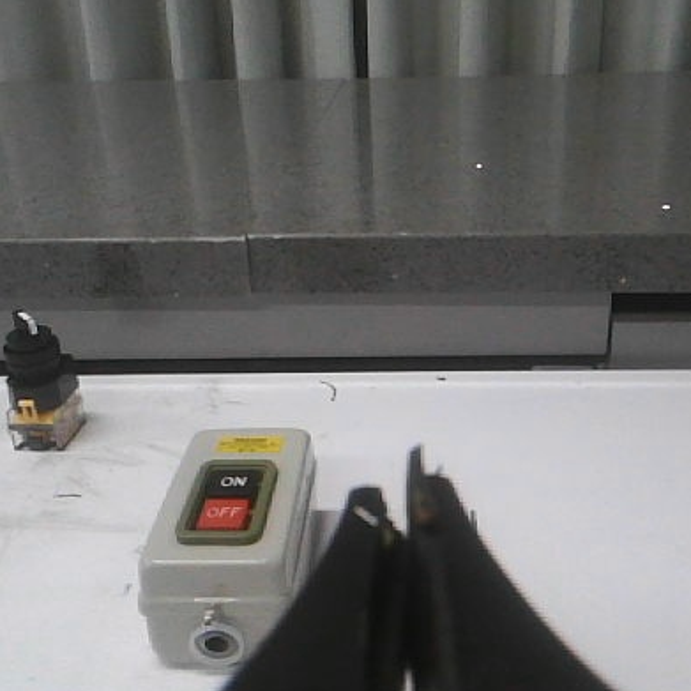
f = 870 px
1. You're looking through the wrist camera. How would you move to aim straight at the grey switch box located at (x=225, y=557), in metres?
0.064 m to the left, then 0.126 m down.
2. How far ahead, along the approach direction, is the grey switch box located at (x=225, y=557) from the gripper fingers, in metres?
0.171 m.
